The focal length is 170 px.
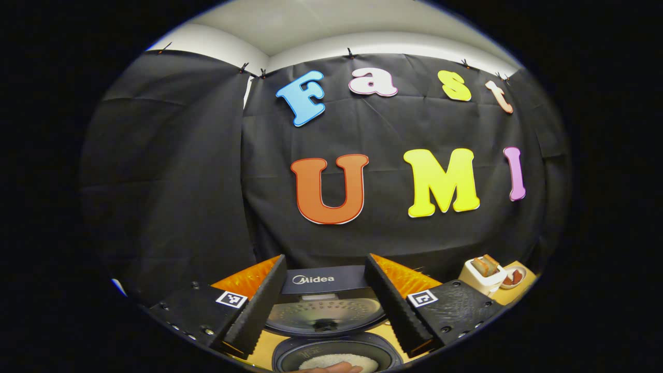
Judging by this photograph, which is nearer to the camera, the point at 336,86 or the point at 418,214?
the point at 418,214

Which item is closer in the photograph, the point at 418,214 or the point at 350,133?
the point at 418,214

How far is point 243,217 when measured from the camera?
0.697 metres

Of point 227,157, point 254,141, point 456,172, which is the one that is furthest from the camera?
point 254,141

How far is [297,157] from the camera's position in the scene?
72.6 cm

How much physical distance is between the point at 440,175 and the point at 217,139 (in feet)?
3.306

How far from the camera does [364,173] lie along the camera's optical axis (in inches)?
25.10

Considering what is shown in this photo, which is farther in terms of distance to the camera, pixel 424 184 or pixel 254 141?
pixel 254 141

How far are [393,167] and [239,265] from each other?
2.798ft

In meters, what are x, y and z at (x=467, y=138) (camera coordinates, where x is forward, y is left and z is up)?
(0.534, -0.635, 0.266)

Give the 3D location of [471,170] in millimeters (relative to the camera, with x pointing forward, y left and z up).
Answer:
(517, -606, 90)

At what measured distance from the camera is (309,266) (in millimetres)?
648

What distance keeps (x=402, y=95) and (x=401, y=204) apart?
0.599 metres

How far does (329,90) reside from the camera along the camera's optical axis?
0.742m

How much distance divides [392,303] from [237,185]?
0.797 m

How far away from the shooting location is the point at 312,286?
12.9 cm

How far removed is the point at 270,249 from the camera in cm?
73.3

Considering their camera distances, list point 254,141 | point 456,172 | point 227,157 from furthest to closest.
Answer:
point 254,141, point 227,157, point 456,172

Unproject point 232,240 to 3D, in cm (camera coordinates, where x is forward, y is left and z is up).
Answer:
(62.7, 45.2, -27.2)

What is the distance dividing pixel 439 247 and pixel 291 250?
634 millimetres

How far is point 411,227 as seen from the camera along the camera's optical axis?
56.6cm

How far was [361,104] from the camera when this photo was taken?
2.234 feet

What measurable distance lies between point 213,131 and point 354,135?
671 mm
